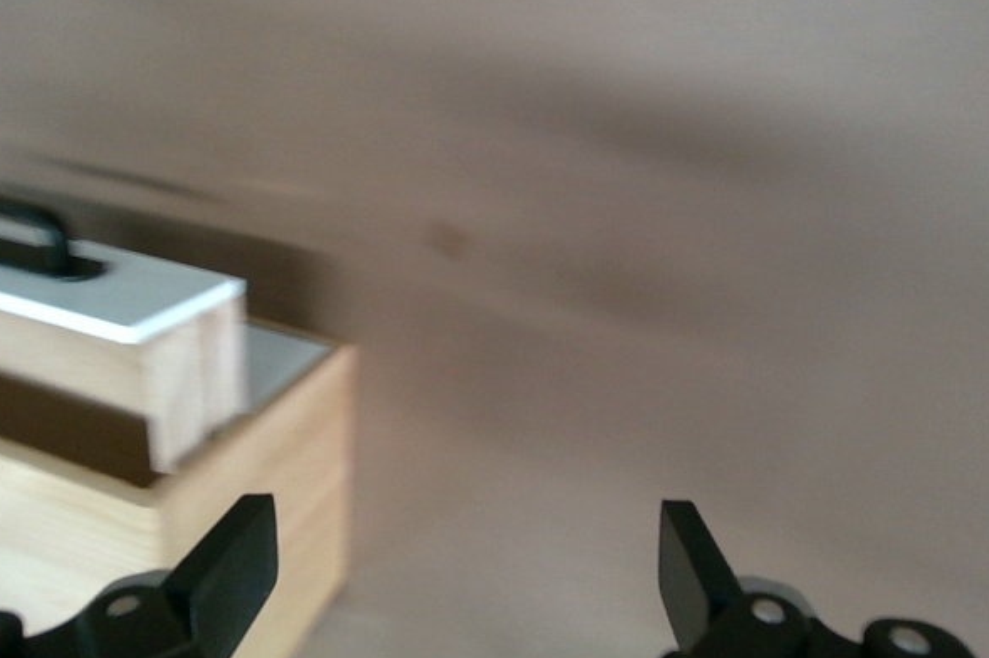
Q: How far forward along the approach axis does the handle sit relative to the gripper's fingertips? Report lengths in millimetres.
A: about 222 mm
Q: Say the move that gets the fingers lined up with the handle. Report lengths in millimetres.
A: 259 mm to the left, then 44 mm up
